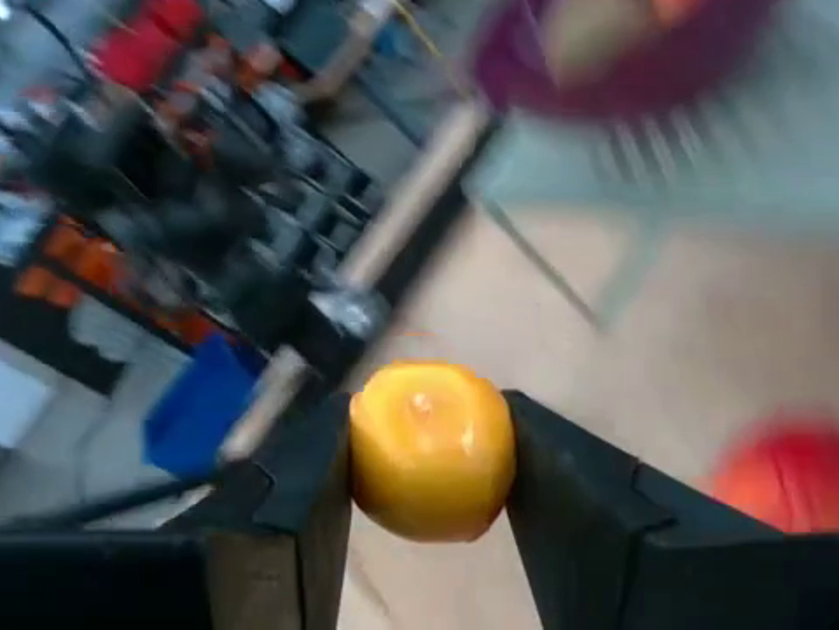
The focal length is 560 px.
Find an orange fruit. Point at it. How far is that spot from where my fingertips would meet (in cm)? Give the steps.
Where the fingertips would meet: at (421, 411), depth ≈ 10.9 cm
Orange fruit: at (430, 417), depth ≈ 9.6 cm
Ahead = object depth − fingertip depth = 9.6 − 10.9 = -1.3 cm
Right of the fingertips ≈ 0.0 cm
Down from the fingertips ≈ -0.1 cm
Distance = √(ahead² + right² + down²) = √((-1.3)² + 0.0² + (-0.1)²) = 1.3 cm
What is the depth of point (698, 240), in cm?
40.4
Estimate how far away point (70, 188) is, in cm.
41.8
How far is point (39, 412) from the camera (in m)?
4.700
